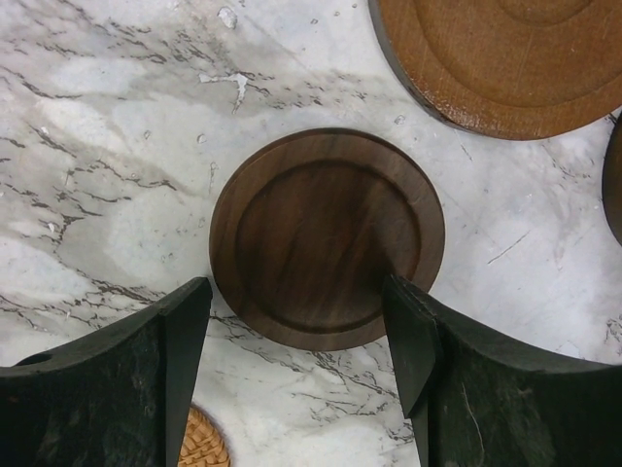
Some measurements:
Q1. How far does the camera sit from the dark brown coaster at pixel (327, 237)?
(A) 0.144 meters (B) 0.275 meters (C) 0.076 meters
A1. (A) 0.144 meters

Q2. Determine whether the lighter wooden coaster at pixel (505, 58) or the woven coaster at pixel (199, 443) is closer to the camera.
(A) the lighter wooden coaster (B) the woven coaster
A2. (A) the lighter wooden coaster

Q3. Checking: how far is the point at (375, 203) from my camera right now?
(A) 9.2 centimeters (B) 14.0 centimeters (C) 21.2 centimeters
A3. (B) 14.0 centimeters

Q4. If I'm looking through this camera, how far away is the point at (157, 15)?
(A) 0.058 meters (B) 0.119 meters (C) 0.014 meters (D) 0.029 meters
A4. (B) 0.119 meters

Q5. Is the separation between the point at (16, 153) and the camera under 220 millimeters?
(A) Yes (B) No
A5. (A) Yes

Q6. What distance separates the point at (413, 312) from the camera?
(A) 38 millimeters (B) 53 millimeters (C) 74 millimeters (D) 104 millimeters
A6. (D) 104 millimeters

